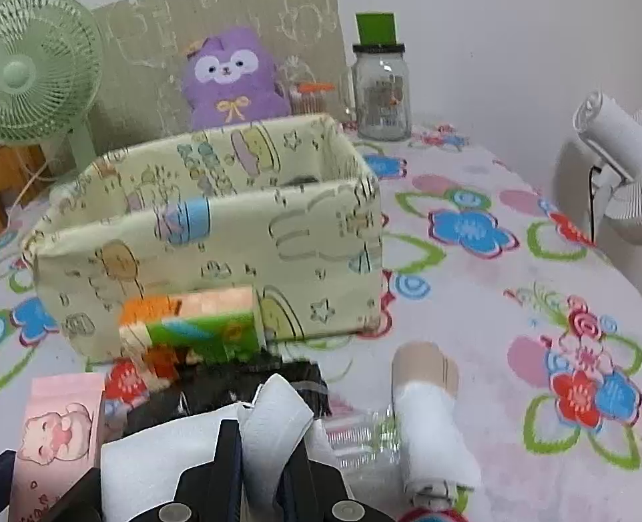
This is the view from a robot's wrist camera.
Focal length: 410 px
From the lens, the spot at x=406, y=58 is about 63.6 cm away.
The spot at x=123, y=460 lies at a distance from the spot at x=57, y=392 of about 5.7 cm.
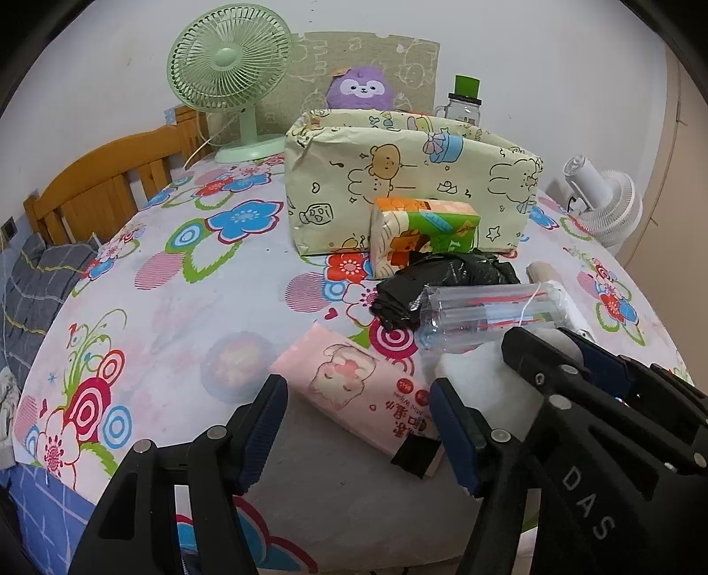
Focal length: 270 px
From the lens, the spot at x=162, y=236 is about 24.1 cm away.
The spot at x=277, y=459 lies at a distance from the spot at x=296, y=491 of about 1.8 cm.
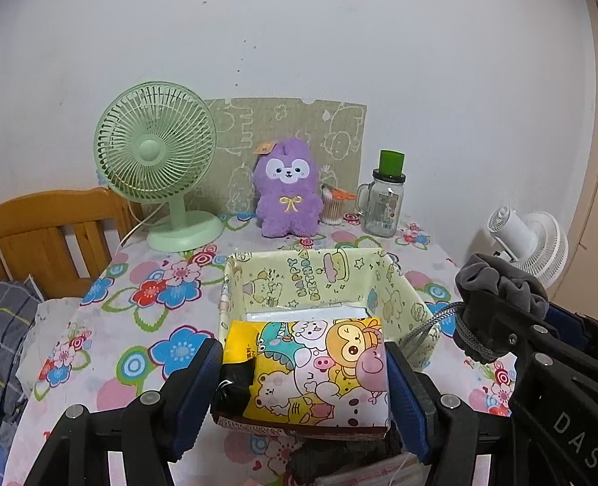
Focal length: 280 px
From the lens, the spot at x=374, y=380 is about 9.1 cm away.
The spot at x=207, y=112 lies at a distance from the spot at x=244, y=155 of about 23.0 cm.
